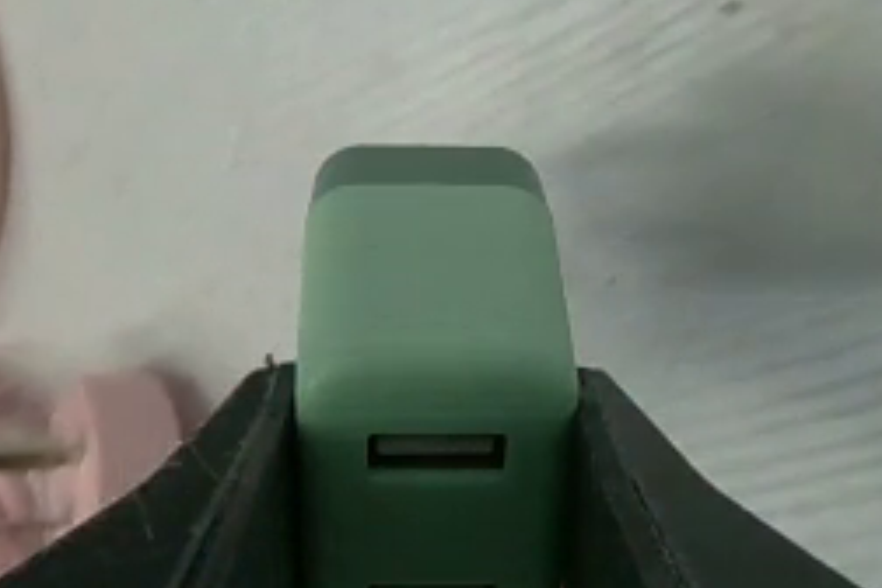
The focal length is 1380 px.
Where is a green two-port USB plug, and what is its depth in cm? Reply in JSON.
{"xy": [428, 425], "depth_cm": 12.9}
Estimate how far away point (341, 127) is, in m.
0.218
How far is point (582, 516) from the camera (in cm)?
12.7
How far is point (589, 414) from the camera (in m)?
0.128
